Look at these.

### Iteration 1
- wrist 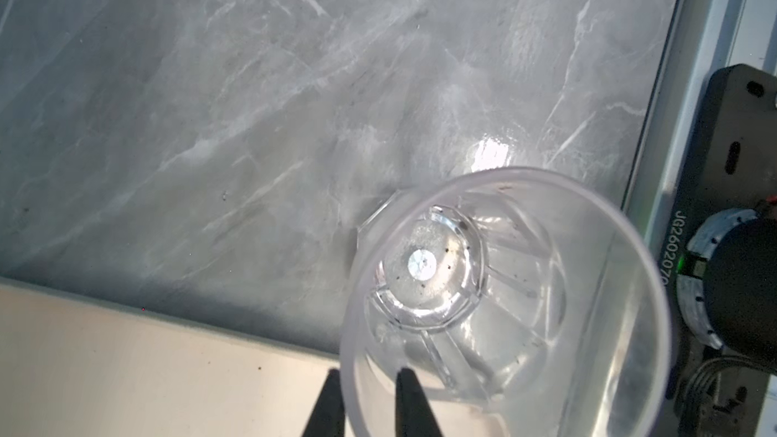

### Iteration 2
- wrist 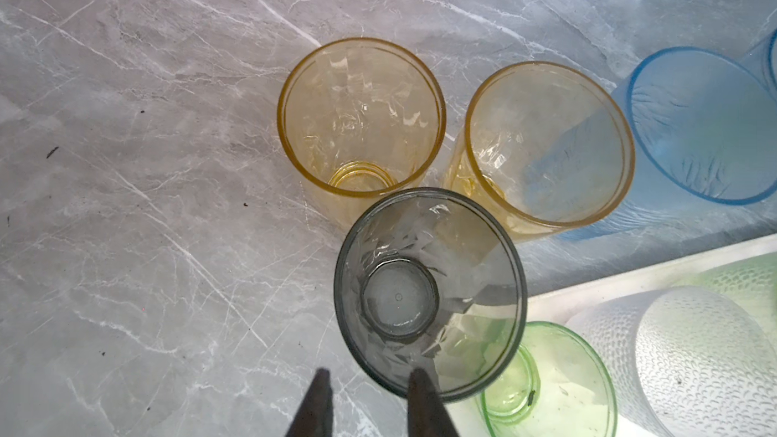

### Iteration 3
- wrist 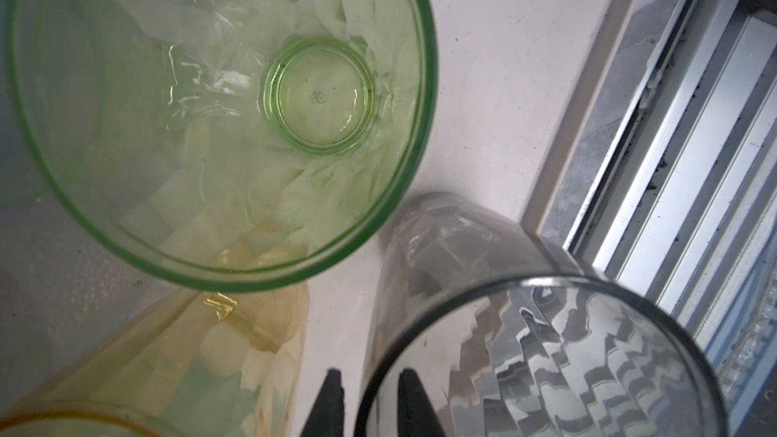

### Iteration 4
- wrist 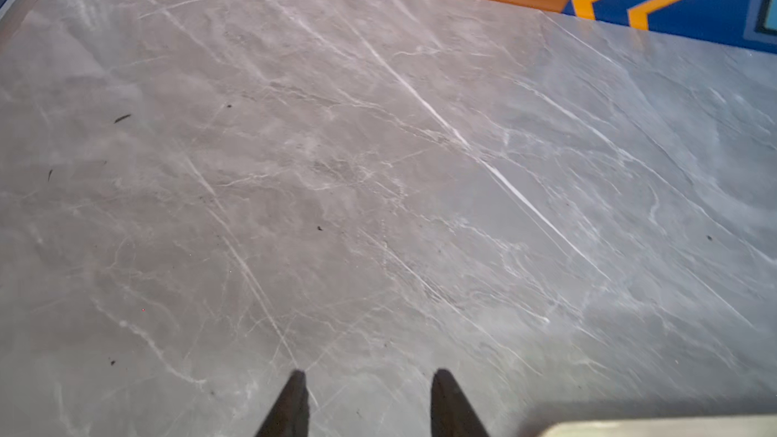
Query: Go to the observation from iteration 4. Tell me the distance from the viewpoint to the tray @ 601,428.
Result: Looks like 23.4 cm.
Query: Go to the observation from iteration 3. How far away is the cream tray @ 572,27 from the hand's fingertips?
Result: About 19.8 cm.
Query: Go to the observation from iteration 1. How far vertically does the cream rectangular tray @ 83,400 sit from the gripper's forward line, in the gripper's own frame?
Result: About 6.4 cm down.
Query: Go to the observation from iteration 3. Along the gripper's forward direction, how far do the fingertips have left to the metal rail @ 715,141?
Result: I'd say 13.7 cm.
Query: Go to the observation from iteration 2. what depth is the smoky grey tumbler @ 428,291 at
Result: Estimated at 28.0 cm.
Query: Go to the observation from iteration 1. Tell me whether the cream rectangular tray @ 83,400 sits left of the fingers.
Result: Yes
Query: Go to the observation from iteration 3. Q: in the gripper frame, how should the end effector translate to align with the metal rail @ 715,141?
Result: About 20.1 cm right and 1.0 cm up.
